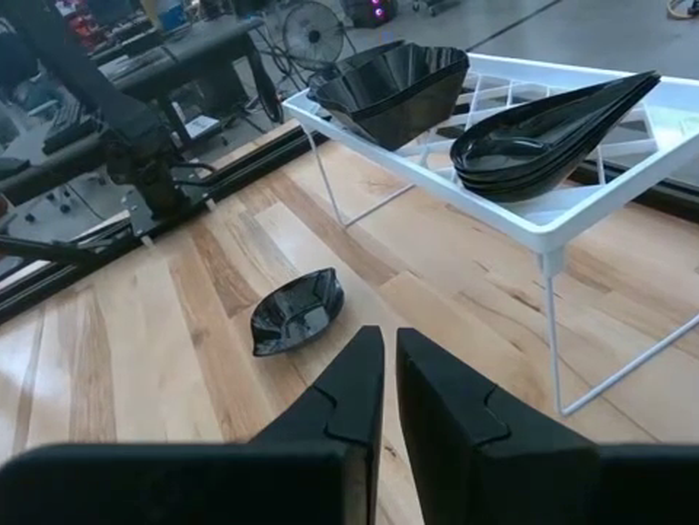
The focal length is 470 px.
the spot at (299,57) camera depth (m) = 3.803
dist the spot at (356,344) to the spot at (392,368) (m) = 0.271
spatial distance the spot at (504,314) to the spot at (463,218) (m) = 0.139
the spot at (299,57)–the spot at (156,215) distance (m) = 3.474
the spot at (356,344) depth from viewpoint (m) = 0.093
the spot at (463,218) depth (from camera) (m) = 0.472
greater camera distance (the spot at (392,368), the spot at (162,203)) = spot at (162,203)
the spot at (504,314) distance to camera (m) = 0.362
